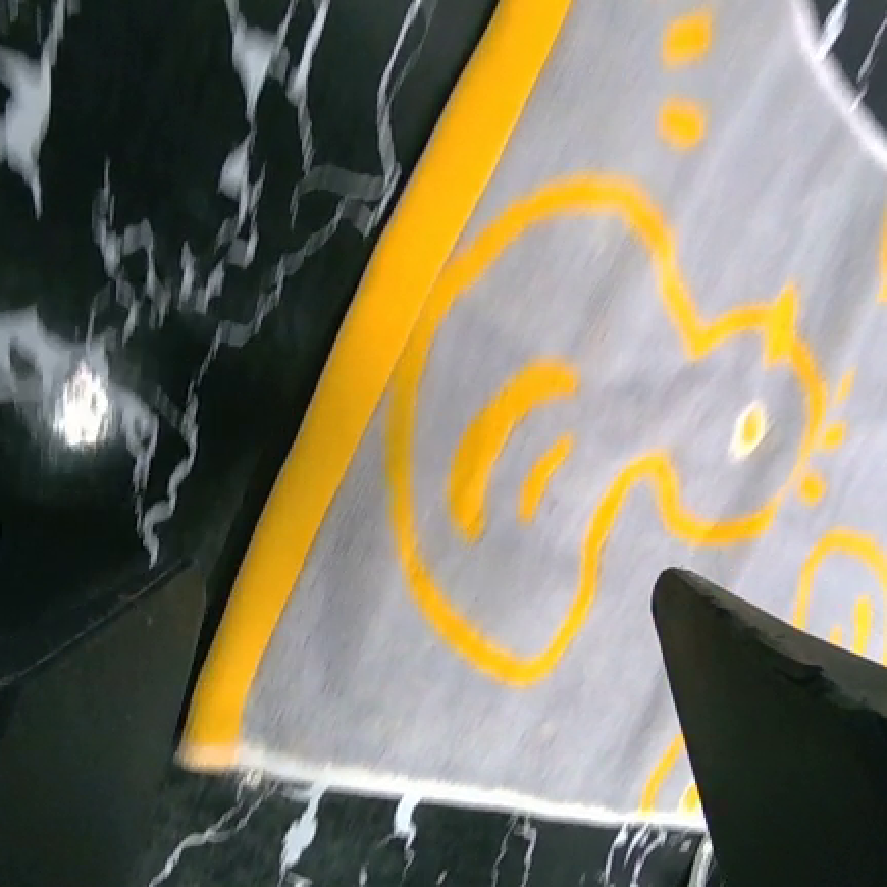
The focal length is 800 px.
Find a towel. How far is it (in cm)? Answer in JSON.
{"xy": [667, 321], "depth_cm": 22.8}
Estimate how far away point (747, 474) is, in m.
0.269
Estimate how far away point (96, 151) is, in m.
0.135
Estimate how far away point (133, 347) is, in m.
0.147
